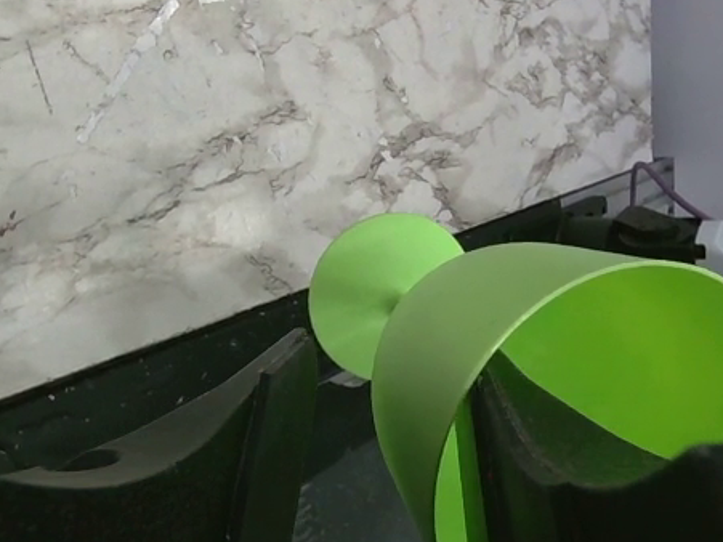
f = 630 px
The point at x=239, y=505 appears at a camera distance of 8.3 centimetres.
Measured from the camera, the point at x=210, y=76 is 34.9 centimetres away.
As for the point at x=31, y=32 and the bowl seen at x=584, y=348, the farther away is the point at x=31, y=32.
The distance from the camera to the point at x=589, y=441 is 7.6 centimetres.
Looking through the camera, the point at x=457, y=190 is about 51.1 centimetres away.
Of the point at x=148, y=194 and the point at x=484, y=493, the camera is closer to the point at x=484, y=493.
